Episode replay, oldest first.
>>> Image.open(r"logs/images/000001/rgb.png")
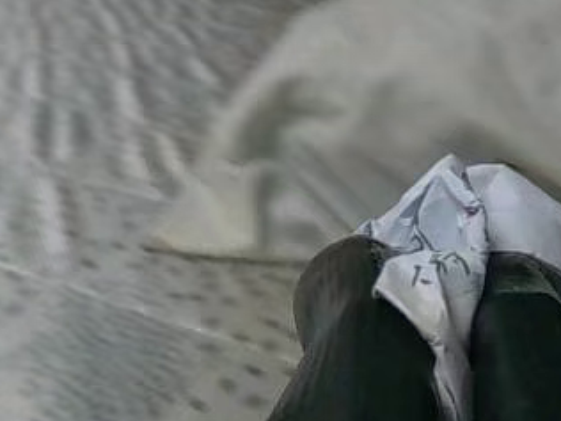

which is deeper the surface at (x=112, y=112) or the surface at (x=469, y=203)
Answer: the surface at (x=112, y=112)
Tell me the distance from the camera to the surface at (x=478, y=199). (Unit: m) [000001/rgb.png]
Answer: around 0.092 metres
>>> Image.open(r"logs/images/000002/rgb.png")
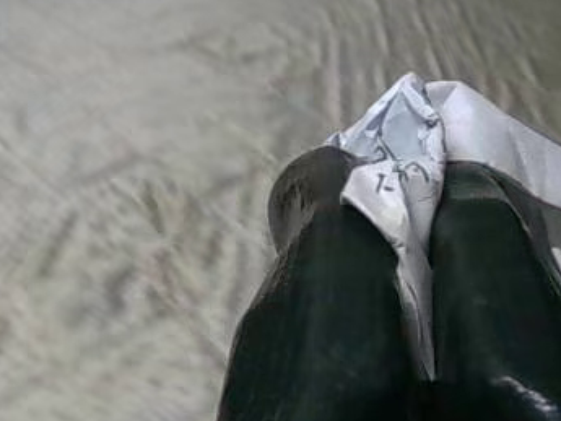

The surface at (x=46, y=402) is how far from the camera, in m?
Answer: around 0.483 metres
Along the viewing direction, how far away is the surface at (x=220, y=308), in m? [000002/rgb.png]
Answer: around 0.546 metres
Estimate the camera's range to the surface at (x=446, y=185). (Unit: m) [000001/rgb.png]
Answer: around 0.095 metres
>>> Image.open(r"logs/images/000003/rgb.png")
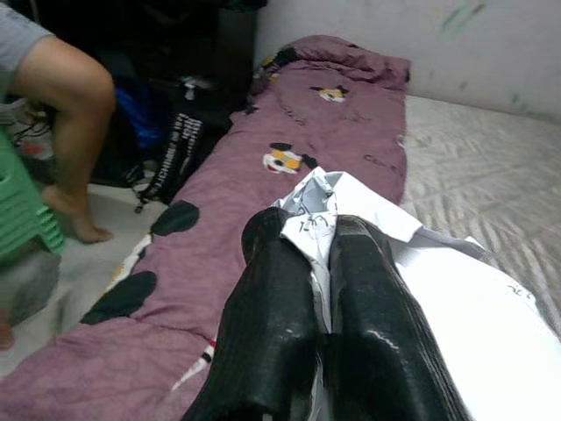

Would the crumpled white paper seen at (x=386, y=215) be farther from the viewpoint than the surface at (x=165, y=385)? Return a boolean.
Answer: false
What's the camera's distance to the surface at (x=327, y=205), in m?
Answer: around 0.091 metres
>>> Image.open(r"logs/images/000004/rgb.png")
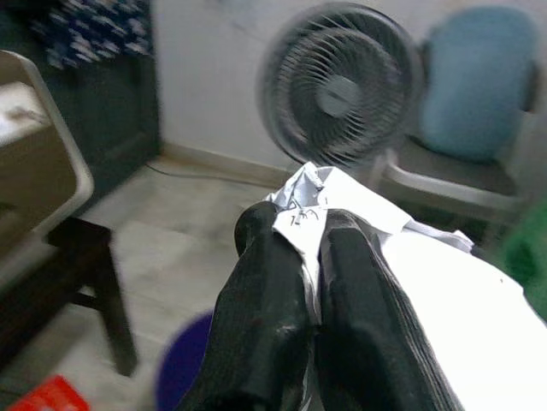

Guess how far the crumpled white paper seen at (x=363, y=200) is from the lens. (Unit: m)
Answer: around 0.101 metres
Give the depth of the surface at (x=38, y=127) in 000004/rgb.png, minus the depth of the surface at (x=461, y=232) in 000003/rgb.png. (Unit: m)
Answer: -0.220 metres
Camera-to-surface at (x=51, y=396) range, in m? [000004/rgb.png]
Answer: around 0.672 metres
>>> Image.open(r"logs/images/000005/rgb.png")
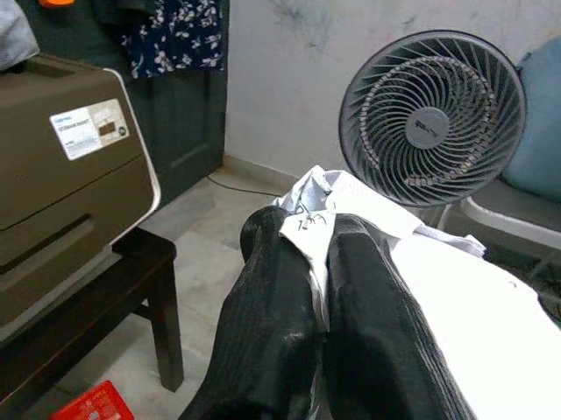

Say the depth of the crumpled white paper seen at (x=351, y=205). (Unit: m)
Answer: around 0.095 metres
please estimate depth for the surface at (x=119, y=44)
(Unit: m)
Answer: around 0.959 metres
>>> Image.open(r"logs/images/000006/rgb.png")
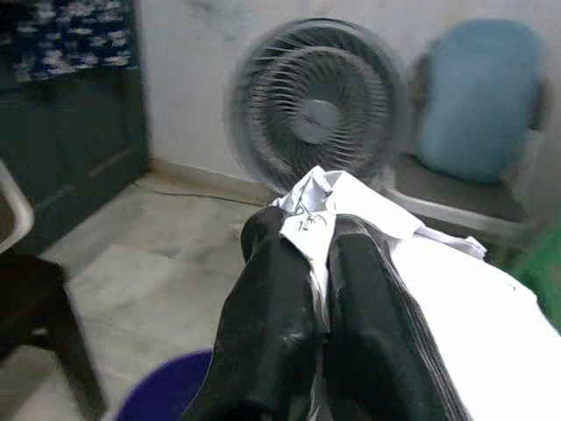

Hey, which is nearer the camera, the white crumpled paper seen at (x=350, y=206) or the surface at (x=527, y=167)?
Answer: the white crumpled paper seen at (x=350, y=206)
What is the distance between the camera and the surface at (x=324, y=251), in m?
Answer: around 0.072 metres
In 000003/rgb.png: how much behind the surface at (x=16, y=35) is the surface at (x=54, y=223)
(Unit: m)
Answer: around 0.255 metres
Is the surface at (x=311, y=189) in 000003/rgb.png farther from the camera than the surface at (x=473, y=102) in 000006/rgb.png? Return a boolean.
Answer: false
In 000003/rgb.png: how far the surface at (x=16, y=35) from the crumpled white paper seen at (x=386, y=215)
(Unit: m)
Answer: around 0.887 metres
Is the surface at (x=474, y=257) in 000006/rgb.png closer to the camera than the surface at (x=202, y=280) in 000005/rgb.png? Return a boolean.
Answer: true
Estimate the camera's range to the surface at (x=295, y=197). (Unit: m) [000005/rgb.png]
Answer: around 0.098 metres
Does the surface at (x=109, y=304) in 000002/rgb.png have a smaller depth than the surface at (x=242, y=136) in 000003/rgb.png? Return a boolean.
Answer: true
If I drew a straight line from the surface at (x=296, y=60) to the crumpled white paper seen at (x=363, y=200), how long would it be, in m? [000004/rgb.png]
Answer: around 0.495 metres
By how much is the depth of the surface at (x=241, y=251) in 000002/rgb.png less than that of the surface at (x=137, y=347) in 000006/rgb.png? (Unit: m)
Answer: 0.301 metres
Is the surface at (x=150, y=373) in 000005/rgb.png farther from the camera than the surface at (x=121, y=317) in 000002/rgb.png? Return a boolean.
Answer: true
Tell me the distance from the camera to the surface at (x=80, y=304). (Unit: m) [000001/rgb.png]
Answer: around 0.364 metres
